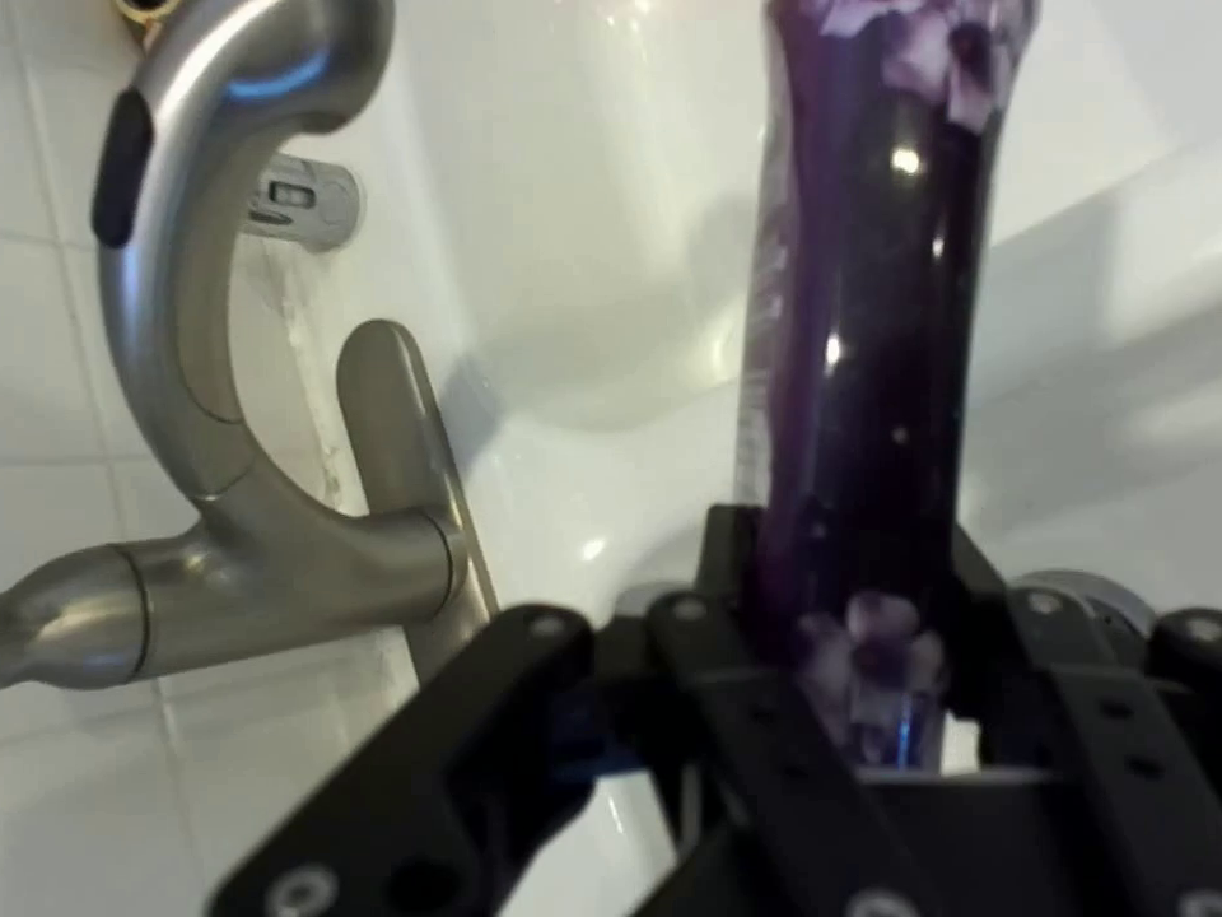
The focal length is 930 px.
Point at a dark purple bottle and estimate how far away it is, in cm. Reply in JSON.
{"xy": [890, 68], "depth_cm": 13.3}
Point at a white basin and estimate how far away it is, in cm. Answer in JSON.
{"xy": [1218, 434], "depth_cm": 45.4}
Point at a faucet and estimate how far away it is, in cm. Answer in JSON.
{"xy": [290, 575], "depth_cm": 37.8}
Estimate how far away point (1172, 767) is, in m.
0.089
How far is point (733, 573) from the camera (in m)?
0.140
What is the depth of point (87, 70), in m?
0.509
